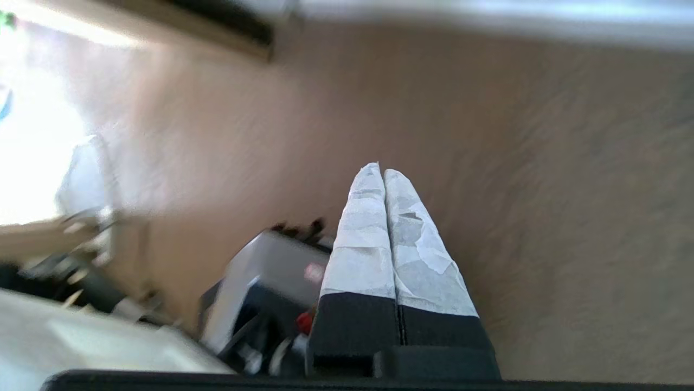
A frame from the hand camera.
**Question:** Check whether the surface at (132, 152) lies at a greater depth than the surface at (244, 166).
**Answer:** yes

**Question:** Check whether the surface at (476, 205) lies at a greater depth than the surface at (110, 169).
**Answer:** no

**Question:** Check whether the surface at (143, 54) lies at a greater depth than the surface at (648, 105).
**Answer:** yes

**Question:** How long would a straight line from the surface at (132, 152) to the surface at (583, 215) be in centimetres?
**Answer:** about 141.1 centimeters

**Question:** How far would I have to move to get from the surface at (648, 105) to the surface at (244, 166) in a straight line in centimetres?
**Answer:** about 89.0 centimeters

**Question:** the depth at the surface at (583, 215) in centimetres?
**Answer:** about 59.2 centimeters

